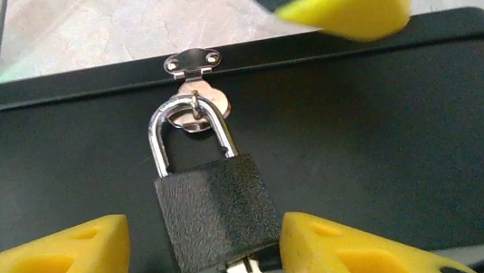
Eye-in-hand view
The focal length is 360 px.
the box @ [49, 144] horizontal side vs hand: Left.
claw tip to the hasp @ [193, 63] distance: 7 centimeters.
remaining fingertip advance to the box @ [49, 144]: 4 centimeters.
